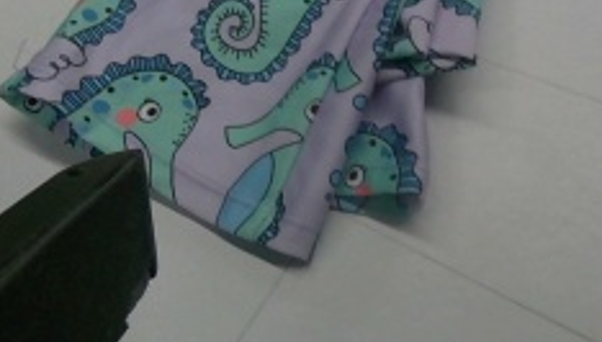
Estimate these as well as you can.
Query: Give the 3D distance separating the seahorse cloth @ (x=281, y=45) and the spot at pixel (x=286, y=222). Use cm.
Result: 7.8 cm
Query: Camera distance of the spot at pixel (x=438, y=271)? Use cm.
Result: 19.4 cm
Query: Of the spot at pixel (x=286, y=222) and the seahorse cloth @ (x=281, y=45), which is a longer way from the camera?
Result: The seahorse cloth @ (x=281, y=45)
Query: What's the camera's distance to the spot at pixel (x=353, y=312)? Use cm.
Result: 19.3 cm
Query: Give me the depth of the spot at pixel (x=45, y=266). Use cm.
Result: 6.8 cm
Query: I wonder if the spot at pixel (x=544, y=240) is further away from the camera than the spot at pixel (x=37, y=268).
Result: Yes
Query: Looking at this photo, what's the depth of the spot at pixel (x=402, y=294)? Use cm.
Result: 19.2 cm
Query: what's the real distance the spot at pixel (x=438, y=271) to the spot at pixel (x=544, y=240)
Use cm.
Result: 3.9 cm
